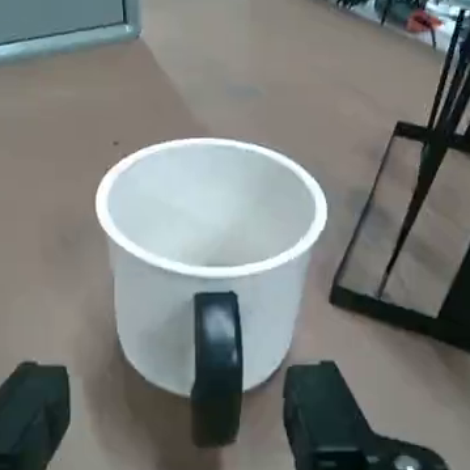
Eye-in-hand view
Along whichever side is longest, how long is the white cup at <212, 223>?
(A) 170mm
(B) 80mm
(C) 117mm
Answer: (C)
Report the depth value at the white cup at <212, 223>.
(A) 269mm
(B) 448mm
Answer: (A)
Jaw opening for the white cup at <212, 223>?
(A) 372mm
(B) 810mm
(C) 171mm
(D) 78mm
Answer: (D)
